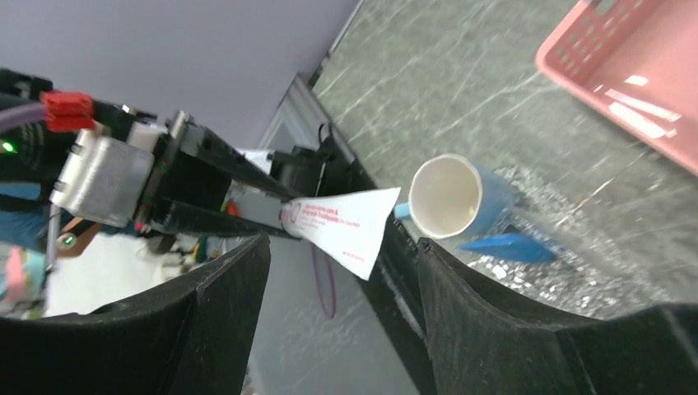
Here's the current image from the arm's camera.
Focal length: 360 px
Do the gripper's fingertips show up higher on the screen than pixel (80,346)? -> Yes.
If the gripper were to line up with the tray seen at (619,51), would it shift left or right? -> Right.
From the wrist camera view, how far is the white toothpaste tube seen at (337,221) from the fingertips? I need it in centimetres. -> 7.3 cm.
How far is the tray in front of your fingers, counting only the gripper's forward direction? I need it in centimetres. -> 26.1 cm.
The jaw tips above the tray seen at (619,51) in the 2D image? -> No.
